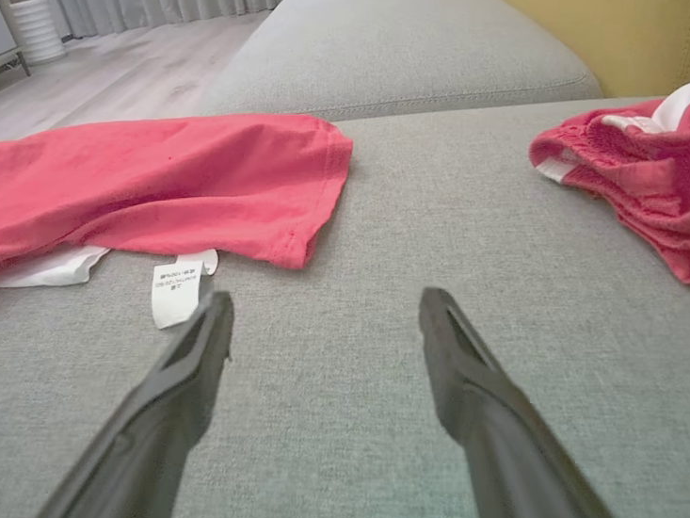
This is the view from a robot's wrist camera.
The point at (x=14, y=479) appears at a camera distance of 7 inches.
The point at (x=349, y=436) appears at a camera distance of 7 inches.
The point at (x=1, y=332) appears at a camera distance of 9 inches.
The point at (x=242, y=138) appears at a camera distance of 12 inches.
